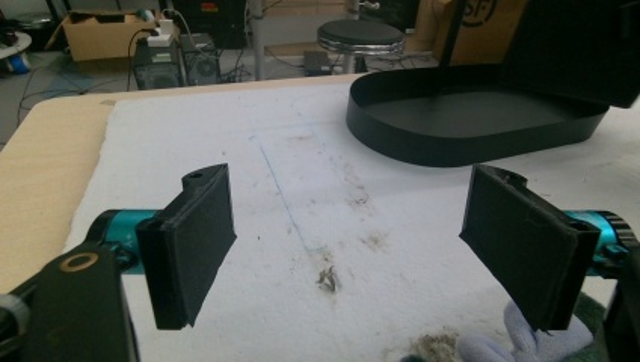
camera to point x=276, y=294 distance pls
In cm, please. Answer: 17.9 cm
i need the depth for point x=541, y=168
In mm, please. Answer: 295 mm
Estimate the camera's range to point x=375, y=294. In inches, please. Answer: 7.2 in
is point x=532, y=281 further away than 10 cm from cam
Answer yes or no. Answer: no
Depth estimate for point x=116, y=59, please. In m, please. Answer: 1.945 m
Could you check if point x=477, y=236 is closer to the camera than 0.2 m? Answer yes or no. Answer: yes
